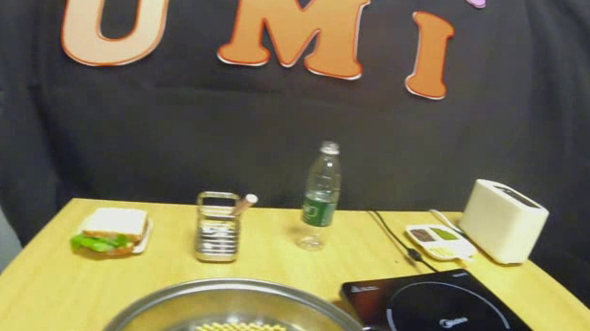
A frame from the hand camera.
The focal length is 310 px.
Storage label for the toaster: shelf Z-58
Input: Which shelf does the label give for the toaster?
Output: Shelf Z-58
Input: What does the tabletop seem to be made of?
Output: It seems to be made of light-coloured wood.
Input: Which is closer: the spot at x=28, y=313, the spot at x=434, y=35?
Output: the spot at x=28, y=313
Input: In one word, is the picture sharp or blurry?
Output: Blurry
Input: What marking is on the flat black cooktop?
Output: It has a thin, light circular line on its surface.
